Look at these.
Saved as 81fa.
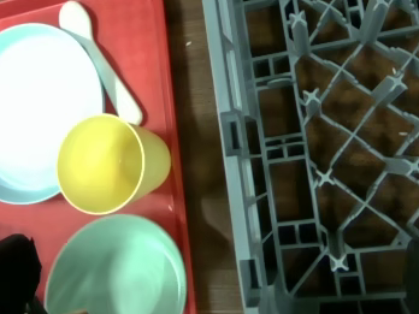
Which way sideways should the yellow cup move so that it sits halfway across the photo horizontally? Right.
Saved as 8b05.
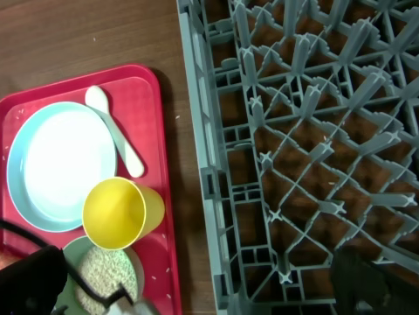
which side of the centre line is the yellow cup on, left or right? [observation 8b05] Left.
